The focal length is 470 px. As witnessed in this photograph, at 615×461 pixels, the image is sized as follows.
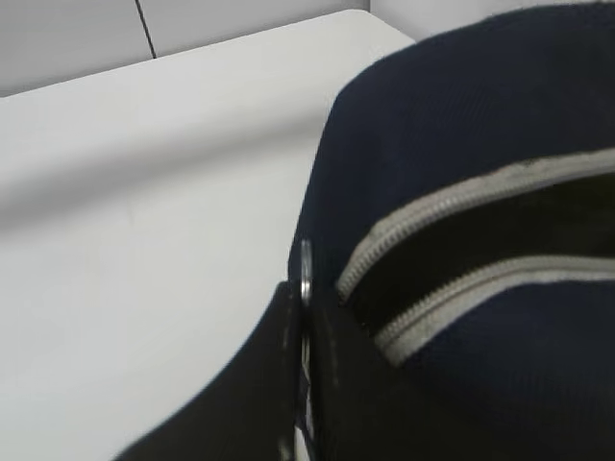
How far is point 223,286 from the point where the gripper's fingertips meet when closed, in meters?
0.27

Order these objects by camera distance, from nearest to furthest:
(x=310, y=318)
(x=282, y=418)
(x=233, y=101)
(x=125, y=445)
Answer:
(x=282, y=418) → (x=310, y=318) → (x=125, y=445) → (x=233, y=101)

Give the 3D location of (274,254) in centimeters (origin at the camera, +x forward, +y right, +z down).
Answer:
(40.1, -3.0, 3.5)

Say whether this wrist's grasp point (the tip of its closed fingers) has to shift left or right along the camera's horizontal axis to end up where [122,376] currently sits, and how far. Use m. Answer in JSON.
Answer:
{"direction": "left", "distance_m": 0.129}

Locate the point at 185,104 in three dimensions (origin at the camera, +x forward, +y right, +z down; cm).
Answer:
(61.4, -16.1, -14.1)

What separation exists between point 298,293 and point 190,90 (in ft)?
1.92

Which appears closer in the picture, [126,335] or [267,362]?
[267,362]

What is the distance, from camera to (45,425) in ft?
1.01

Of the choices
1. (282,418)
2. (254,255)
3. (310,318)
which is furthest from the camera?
(254,255)

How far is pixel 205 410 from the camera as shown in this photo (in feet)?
0.22

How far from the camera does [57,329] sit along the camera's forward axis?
363 mm

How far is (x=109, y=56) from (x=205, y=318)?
1.606 ft

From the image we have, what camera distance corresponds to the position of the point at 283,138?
53.6 cm

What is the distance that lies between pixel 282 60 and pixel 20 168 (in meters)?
0.37

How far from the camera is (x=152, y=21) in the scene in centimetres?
68.2

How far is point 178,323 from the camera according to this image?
358 millimetres

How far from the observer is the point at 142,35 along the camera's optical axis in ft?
2.24

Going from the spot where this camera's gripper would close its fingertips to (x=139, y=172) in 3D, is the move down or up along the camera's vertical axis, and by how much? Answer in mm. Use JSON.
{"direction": "up", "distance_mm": 69}

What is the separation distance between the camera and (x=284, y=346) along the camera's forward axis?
0.281ft

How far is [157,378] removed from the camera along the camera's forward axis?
325mm

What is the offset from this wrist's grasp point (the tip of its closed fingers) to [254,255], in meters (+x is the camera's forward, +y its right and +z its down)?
(0.281, -0.047, 0.011)

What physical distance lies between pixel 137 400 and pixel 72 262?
15.8cm

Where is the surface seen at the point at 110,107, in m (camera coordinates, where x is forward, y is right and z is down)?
(0.622, -0.262, -0.139)

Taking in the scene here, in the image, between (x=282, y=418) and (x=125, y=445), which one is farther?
(x=125, y=445)

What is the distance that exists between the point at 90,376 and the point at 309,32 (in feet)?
1.99

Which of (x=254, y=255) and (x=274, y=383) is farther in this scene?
(x=254, y=255)

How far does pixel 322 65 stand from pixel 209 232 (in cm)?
34.5
